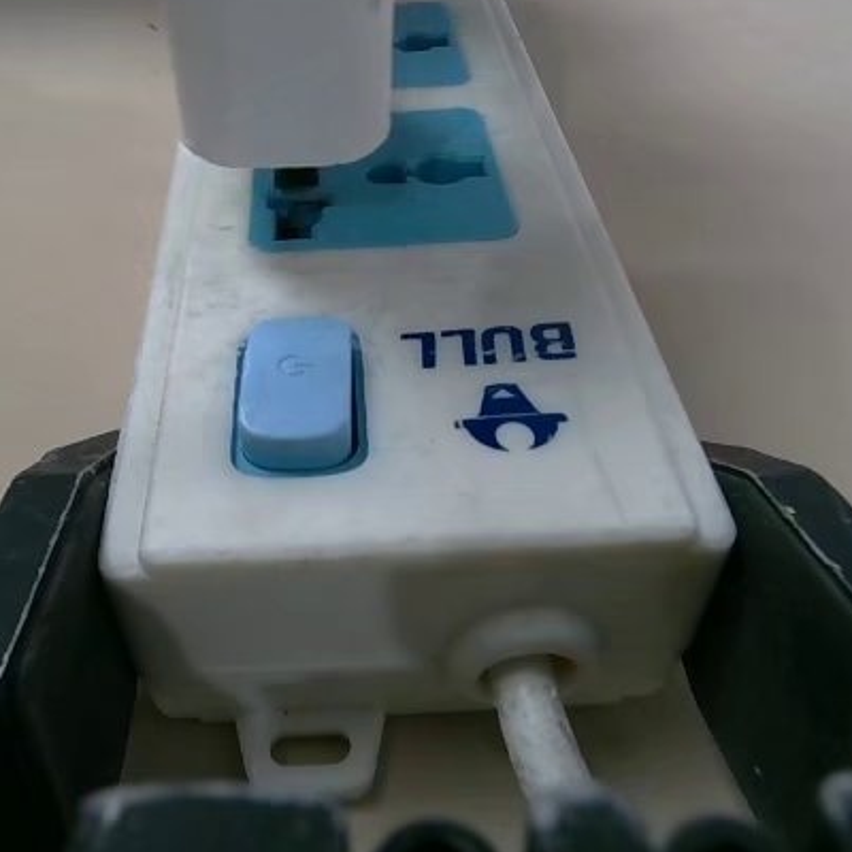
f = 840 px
> Jaw opening for the small blue switch at [292, 410], in centimeters?
about 1.1 centimeters
> Where along the depth axis is the small blue switch at [292, 410], counting from the camera, in centimeters?
about 7.8 centimeters
